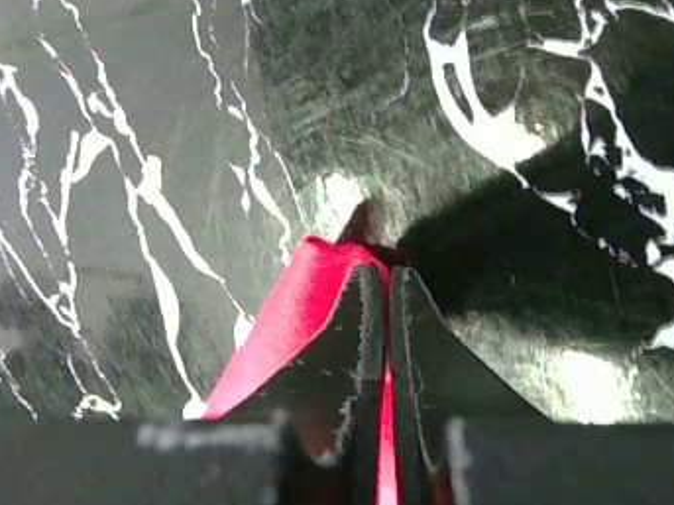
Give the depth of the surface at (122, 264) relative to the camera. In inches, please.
approx. 8.1 in
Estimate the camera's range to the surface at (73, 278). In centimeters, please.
approx. 22.1 cm
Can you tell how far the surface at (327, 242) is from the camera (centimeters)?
approx. 16.0 cm
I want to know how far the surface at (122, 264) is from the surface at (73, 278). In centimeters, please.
approx. 2.4 cm
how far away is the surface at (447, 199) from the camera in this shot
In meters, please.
approx. 0.139 m
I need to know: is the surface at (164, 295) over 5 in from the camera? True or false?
true
